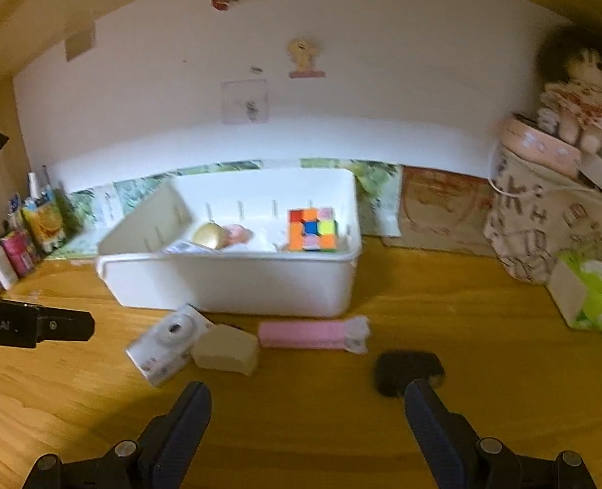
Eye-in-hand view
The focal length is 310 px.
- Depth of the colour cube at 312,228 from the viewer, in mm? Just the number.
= 359
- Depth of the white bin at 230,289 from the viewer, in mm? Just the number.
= 303
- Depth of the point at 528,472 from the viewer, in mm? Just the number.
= 48
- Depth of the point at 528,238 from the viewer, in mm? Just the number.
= 330
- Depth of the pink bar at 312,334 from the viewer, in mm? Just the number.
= 272
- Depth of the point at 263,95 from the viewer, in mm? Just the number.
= 420
